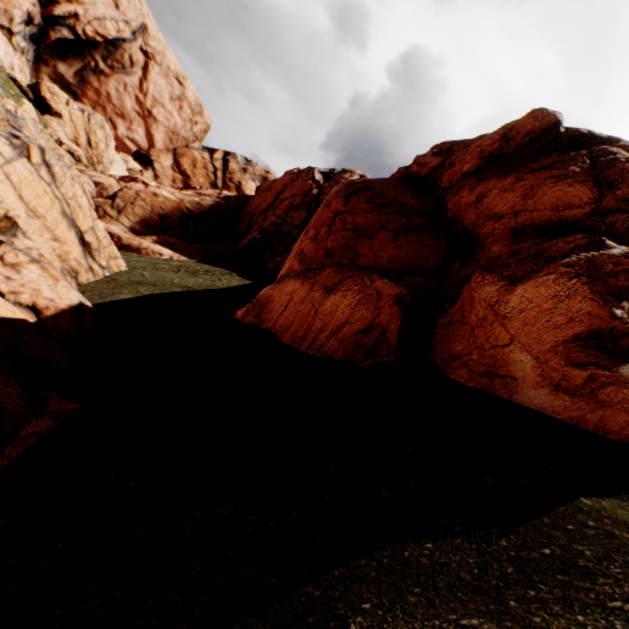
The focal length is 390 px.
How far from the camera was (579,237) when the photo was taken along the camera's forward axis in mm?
7722

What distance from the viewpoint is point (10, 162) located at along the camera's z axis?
15169 millimetres

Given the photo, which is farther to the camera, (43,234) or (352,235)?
(43,234)

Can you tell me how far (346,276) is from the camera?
36.0 feet

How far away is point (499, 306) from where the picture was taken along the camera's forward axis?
24.2 ft

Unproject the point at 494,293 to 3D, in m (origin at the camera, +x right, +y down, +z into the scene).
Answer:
(3.49, -0.41, 7.53)

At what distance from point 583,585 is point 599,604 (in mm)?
185

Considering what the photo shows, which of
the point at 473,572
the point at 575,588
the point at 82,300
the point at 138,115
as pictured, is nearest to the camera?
the point at 575,588

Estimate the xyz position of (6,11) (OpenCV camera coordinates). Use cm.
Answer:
(-2995, -2949, 3913)

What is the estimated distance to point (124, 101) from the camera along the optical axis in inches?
2032

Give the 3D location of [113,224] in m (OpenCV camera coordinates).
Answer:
(-14.28, -6.37, 28.17)

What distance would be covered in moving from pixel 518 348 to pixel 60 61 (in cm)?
5930

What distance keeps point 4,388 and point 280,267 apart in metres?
20.0

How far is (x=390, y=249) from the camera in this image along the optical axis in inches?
461

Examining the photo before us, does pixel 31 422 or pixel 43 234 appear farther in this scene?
pixel 43 234

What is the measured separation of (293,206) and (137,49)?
37.8 meters

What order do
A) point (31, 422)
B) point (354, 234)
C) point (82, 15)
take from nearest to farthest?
1. point (31, 422)
2. point (354, 234)
3. point (82, 15)

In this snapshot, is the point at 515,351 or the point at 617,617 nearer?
the point at 617,617

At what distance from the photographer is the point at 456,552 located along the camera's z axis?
388cm

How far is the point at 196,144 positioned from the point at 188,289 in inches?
1977

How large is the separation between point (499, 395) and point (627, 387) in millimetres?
1977

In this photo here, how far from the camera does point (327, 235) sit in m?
12.6

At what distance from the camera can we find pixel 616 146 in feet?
32.9
